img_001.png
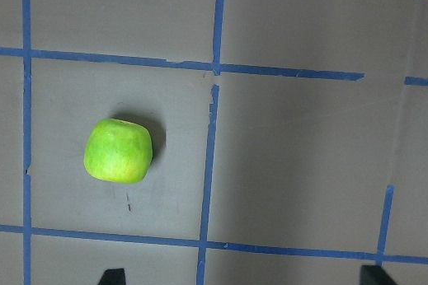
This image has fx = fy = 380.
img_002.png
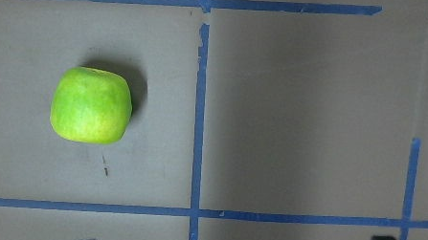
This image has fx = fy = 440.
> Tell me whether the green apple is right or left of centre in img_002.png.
Left
